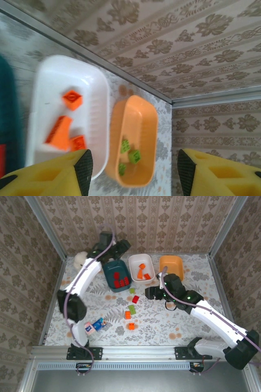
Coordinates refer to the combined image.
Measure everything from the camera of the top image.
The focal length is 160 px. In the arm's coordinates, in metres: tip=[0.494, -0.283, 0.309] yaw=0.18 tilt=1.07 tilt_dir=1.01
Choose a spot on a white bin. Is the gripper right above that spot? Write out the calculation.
White bin: at (98, 86)
Spot straight below the gripper: (12, 146)
Error right in the picture ≈ 0.168 m
Error up in the picture ≈ 0.145 m
Picture right, in the arm's axes = (cos(yaw), sin(yaw)) = (cos(0.18), sin(0.18)) = (0.984, 0.179)
Picture up, in the arm's axes = (-sin(yaw), cos(yaw)) = (-0.179, 0.984)
Move = error right × picture right + error up × picture up = 0.168 × (0.984, 0.179) + 0.145 × (-0.179, 0.984) = (0.139, 0.173) m
Target = tip + move = (0.494, -0.283) + (0.139, 0.173) = (0.633, -0.110) m
Distance to move = √(0.139² + 0.173²) = 0.222 m
Lined up (within 0.02 m)? 0.222 ≥ 0.02, so no
